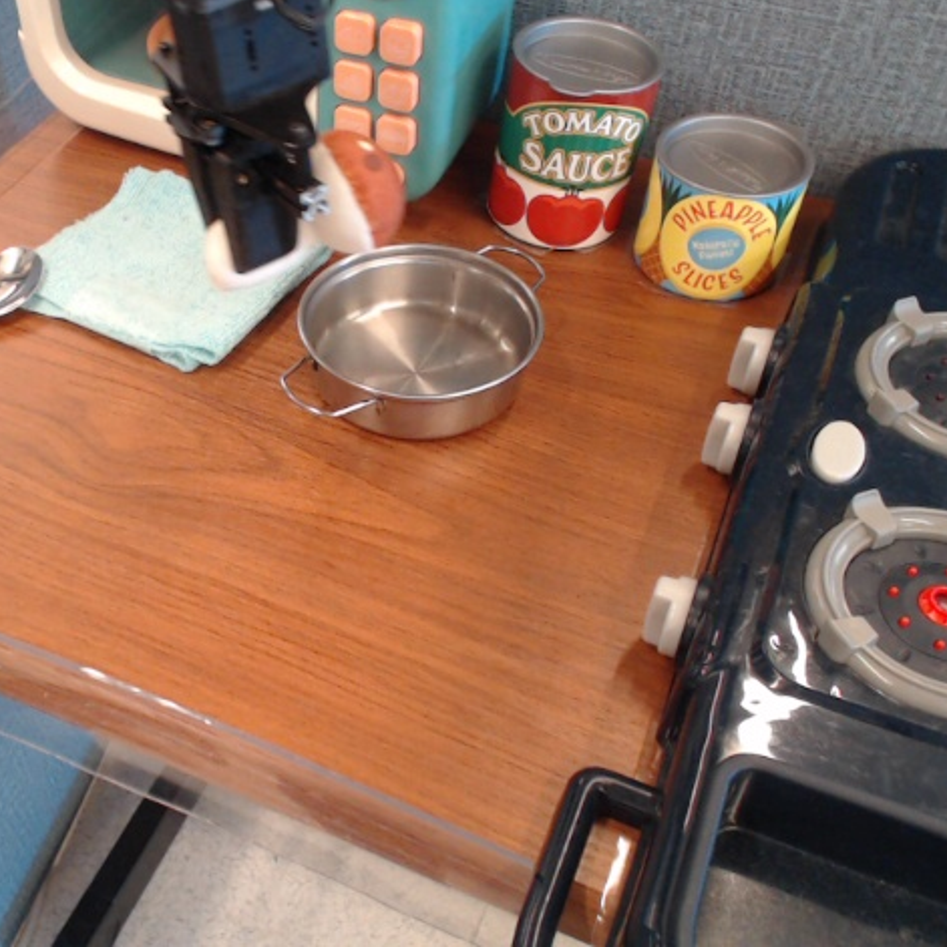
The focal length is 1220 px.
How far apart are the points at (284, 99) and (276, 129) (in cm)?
2.2
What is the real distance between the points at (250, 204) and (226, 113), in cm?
3.3
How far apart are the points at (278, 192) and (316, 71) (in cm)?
4.7
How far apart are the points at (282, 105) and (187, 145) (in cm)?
4.7
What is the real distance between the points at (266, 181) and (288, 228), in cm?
3.7
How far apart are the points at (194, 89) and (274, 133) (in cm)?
4.5
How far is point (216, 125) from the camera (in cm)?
44.6
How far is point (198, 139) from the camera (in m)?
0.44
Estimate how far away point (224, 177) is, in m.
0.43
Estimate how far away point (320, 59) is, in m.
0.43
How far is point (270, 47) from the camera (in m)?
0.41
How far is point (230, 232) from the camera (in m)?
0.45
